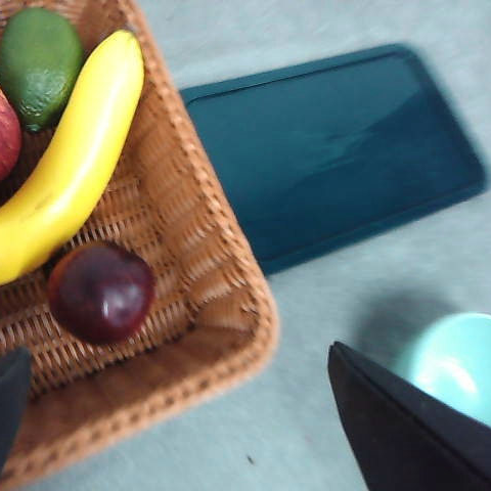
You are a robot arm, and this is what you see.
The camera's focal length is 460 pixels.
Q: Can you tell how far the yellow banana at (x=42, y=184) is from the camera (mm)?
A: 280 mm, roughly.
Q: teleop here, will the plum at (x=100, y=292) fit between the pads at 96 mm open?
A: Yes
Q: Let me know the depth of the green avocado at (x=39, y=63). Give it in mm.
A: Its depth is about 290 mm.
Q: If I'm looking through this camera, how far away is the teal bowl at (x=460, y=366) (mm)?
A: It's 359 mm away.
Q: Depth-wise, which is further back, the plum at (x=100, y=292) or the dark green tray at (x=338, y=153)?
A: The dark green tray, by depth.
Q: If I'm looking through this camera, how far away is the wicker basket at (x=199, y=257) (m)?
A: I'd say 0.300 m.
